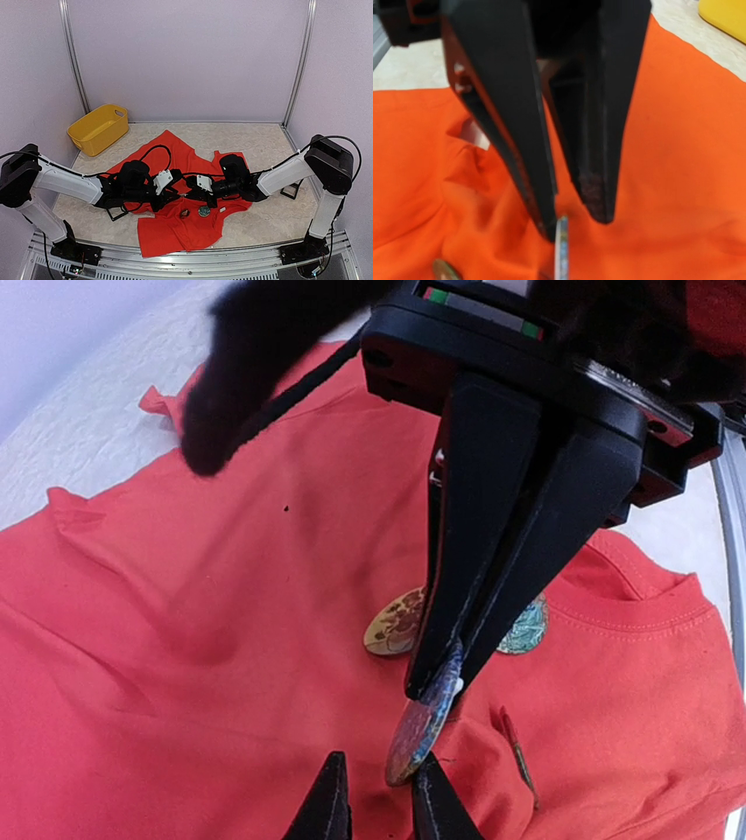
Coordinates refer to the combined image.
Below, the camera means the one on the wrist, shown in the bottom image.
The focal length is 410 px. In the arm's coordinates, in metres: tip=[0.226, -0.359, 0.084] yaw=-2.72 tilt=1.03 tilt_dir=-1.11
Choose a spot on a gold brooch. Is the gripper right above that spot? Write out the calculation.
Gold brooch: pixel (394, 625)
Where the gripper would land: (392, 778)
Offset right in the picture ≈ 0.004 m
Offset up in the picture ≈ 0.068 m
Picture right, in the arm's axes = (cos(yaw), sin(yaw)) = (cos(-2.72), sin(-2.72)) = (-0.912, -0.409)
Picture up, in the arm's axes = (-sin(yaw), cos(yaw)) = (0.409, -0.912)
Move = offset right * picture right + offset up * picture up = 0.004 * (-0.912, -0.409) + 0.068 * (0.409, -0.912) = (0.024, -0.064) m
Target = tip + move = (0.226, -0.359) + (0.024, -0.064) = (0.250, -0.423) m
Length of the move = sqrt(0.024^2 + (-0.064)^2) = 0.068 m
Lined up (within 0.02 m)? 0.068 >= 0.02, so no
